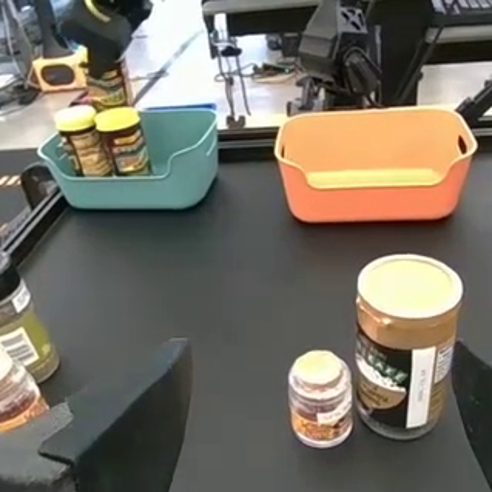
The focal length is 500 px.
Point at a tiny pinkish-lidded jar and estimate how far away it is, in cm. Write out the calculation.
Location: (320, 397)
Opposite edges: (321, 350), (321, 448)
Apparent size = 448 - 350 = 98 px
Real size ≈ 6.6 cm
Depth = focal length · real size / apparent size = 500 · 6.6 / 98 = 33.7 cm
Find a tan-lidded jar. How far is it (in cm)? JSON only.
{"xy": [409, 343], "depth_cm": 27.9}
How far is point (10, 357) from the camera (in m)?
0.38
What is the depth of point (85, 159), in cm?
60.6
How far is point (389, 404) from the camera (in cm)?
31.2
